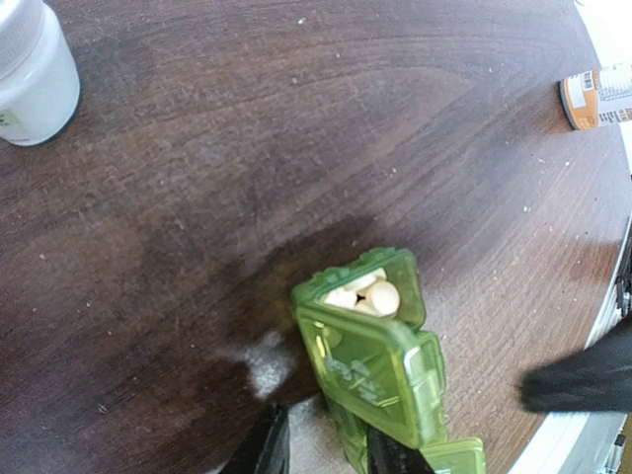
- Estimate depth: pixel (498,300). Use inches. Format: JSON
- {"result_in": 6.6}
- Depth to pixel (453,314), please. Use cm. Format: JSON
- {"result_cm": 14.7}
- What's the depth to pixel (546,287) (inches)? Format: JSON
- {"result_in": 7.8}
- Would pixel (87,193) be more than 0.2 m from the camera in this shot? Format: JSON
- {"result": false}
